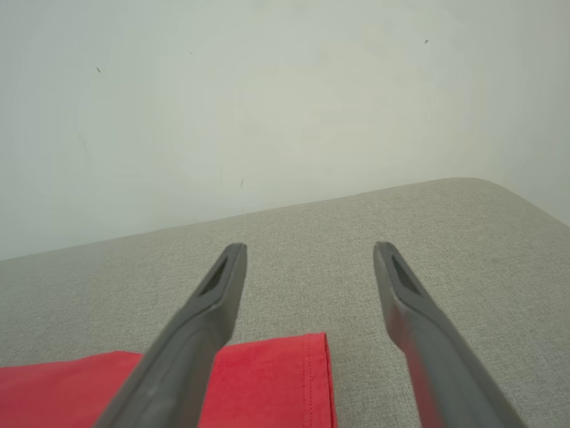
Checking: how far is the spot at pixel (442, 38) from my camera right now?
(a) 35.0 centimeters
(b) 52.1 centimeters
b
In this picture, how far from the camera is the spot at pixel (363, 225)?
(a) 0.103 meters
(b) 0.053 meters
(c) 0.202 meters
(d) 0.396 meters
d
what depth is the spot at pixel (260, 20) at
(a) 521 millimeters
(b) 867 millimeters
a
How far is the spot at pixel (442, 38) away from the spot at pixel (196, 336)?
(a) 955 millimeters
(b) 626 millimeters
b
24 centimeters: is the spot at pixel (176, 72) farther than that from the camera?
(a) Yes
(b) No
a
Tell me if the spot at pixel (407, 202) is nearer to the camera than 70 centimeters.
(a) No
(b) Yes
b
